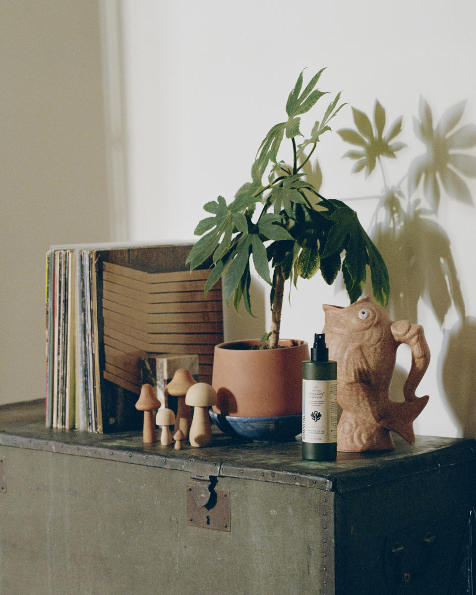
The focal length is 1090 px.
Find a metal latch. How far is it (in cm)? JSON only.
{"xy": [207, 499], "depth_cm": 169.0}
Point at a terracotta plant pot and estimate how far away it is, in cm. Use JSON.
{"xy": [258, 378], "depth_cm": 181.3}
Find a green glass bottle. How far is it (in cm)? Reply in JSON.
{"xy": [319, 403], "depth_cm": 166.3}
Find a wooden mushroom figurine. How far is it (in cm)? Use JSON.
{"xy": [180, 393], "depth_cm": 185.9}
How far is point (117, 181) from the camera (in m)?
2.42
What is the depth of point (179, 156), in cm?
225.7
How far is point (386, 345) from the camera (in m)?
1.73
